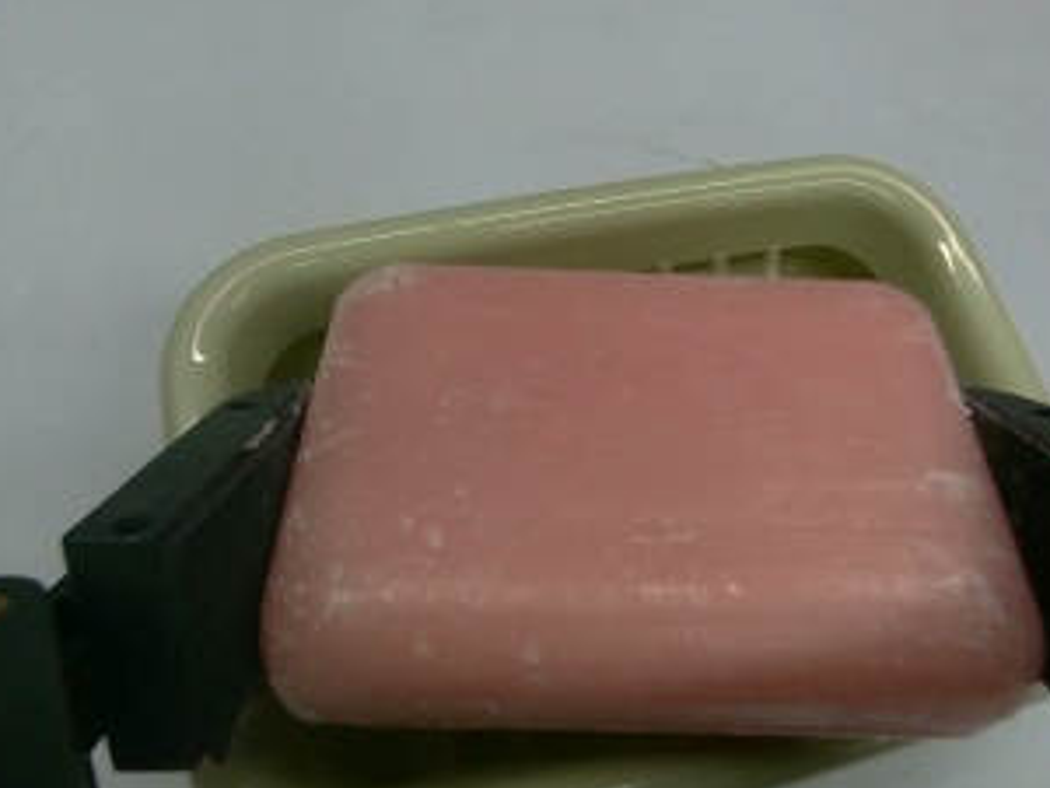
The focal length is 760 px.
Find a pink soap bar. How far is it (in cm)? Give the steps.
Position in the image: (642, 527)
Edge pixels: (291, 492), (998, 510)
Size in pixels = √((998 − 291)² + (510 − 492)²) = 707 px
Real size ≈ 6.9 cm
Depth = focal length × real size / size in pixels = 760 × 6.9 / 707 = 7.4 cm
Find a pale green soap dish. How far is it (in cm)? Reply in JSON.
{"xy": [827, 215], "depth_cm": 12.5}
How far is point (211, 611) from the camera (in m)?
0.068
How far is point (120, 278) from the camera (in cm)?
13.9
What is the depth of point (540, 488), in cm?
7.2
